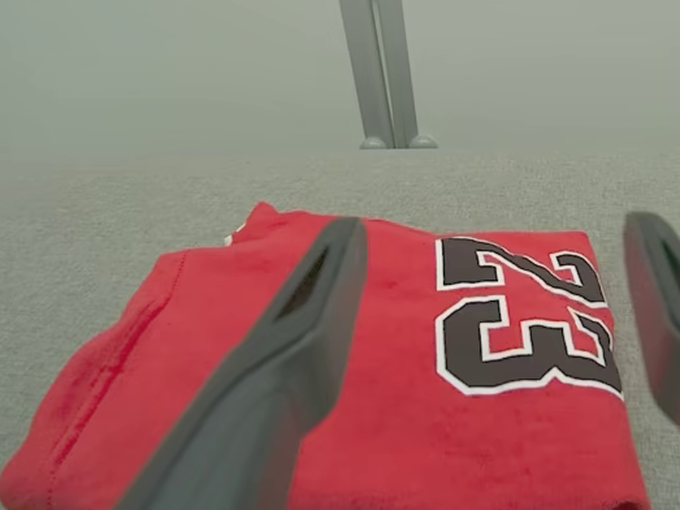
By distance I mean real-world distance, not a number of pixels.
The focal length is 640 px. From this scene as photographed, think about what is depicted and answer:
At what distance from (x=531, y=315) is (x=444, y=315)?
0.035m

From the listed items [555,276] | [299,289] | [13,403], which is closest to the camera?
[299,289]

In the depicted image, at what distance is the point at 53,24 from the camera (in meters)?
0.915

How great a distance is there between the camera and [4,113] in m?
1.025

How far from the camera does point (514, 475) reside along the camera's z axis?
0.709ft

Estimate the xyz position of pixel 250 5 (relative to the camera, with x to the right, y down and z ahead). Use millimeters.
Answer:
(-112, -314, 819)

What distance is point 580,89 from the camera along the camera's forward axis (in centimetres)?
74.8

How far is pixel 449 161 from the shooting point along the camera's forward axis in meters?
0.475

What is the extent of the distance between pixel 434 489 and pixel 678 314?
0.522 ft

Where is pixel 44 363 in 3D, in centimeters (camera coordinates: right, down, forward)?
(-14.0, 5.1, 35.2)

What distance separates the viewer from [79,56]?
0.932m

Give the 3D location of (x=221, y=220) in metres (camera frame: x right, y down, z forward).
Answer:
(-0.074, -0.023, 0.441)

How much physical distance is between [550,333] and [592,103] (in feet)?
1.968

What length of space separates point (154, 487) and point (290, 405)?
0.018 m

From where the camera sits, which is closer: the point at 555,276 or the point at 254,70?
the point at 555,276

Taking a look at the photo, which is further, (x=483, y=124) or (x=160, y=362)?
(x=483, y=124)

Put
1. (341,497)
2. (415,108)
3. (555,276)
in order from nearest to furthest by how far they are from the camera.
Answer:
(341,497) → (555,276) → (415,108)

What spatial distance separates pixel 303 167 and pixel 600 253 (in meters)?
0.248

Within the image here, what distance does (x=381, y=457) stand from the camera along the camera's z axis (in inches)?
9.11

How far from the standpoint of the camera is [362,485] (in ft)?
0.739

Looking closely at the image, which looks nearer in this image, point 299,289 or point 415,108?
point 299,289

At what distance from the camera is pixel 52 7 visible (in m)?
0.900

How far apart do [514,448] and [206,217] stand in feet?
0.936
